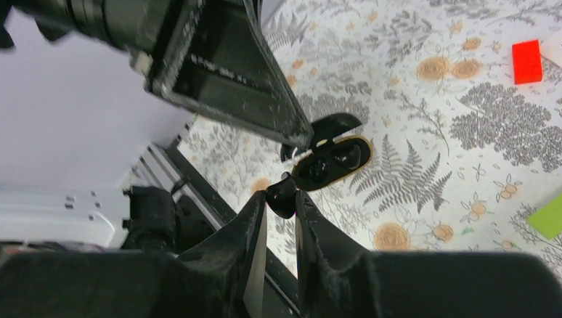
[request] how far the spot at pixel <309, 81> from the spot at pixel <83, 72>
(in cm) Answer in a sentence.
[reply] The 3D distance between the spot at pixel <309, 81> and the spot at pixel <83, 72> comes to 42 cm.
[request] how far the spot at pixel <454, 173> from the spot at pixel <55, 131>
(in cm) Answer in a sentence.
[reply] The 3D distance between the spot at pixel <454, 173> and the spot at pixel <55, 131> comes to 68 cm.
[request] how far the spot at pixel <488, 162> from the spot at pixel <73, 82>
(in cm) Answer in a sentence.
[reply] The 3D distance between the spot at pixel <488, 162> and the spot at pixel <73, 82> comes to 68 cm.
[request] How much farther from the camera is the spot at pixel <73, 82> than the spot at pixel <454, 173>, in cm? Answer in a sentence.
[reply] The spot at pixel <73, 82> is more remote from the camera than the spot at pixel <454, 173> by 23 cm.
